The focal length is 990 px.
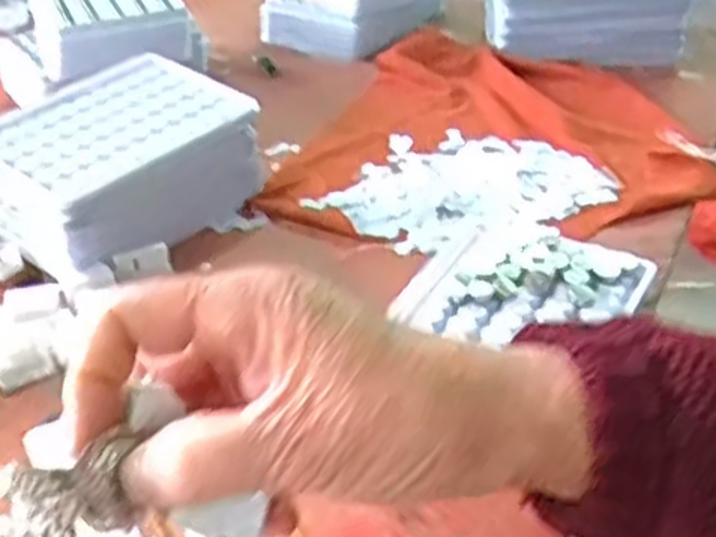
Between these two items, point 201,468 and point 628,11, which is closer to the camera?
point 201,468

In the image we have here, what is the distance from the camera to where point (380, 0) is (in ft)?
2.427

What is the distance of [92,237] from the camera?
48.5cm

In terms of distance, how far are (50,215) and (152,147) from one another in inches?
2.56

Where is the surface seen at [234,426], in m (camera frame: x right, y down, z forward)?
(-0.032, 0.042, 0.260)

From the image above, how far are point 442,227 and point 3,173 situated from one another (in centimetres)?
22.9

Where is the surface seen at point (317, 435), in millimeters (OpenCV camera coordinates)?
(-10, 43, 257)

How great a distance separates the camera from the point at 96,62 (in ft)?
2.082

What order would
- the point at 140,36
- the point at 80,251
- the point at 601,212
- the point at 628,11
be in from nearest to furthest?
the point at 80,251
the point at 601,212
the point at 140,36
the point at 628,11

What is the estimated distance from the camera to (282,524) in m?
0.288

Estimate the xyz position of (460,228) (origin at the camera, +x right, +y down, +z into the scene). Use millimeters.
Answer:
(54, -21, 533)

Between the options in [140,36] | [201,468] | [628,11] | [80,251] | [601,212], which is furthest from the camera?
[628,11]

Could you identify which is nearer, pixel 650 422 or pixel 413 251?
pixel 650 422

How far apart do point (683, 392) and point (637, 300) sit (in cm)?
19.9

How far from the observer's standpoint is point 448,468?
26.0 cm

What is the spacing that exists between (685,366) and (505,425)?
52mm

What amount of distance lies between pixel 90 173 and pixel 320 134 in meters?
0.191

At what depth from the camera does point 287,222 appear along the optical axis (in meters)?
0.552

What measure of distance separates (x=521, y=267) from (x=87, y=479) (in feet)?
0.840

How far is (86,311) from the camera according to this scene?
477 mm

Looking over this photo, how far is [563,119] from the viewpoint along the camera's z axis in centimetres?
63.5

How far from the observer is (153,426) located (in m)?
0.280

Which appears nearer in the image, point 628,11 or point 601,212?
point 601,212
